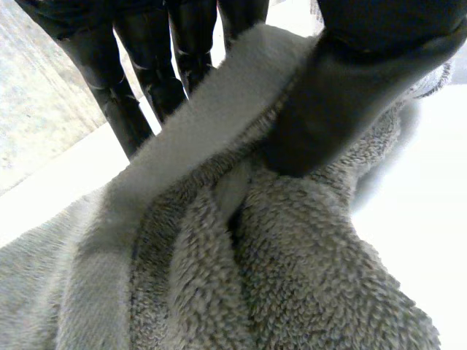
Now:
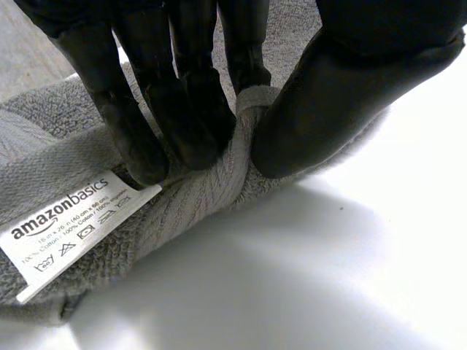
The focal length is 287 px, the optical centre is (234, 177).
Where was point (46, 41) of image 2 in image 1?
[80, 94]
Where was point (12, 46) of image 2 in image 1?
[48, 103]
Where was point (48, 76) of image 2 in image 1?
[82, 127]
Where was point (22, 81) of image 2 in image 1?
[57, 136]
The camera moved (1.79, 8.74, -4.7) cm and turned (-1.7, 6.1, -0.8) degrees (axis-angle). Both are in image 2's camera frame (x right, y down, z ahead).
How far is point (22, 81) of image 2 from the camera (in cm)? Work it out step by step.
Match in image 1: (57, 136)
Lens distortion: small
With the camera's turn undone = (57, 136) rotated by (1.7, -6.1, 0.8) degrees = (11, 121)
Disparity in y = 121 - 81 = 40 px
Pixels from centre = 121 - 177 = -56 px
Depth = (focal length * move down - pixels from centre * move ahead) / disparity = (287 * 8.74 - (-56) * (-4.7)) / 40 = (2508.38 - 263.2) / 40 = 2245.18 / 40 = 56.1 cm
